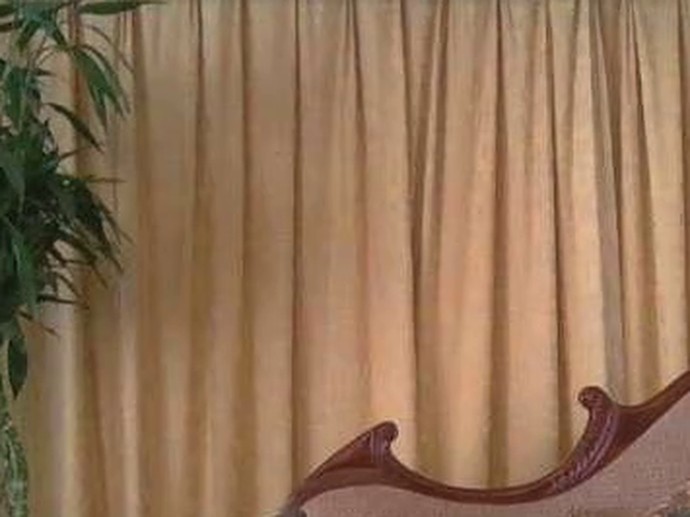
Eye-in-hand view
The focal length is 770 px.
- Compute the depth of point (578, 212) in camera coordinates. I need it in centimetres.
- 253.3 cm.
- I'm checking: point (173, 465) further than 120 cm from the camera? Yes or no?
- Yes.
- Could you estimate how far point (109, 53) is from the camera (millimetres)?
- 2730 mm.
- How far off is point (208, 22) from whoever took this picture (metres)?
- 2.736 m.
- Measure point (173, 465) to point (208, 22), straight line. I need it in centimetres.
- 147.5 cm.
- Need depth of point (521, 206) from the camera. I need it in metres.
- 2.577 m.
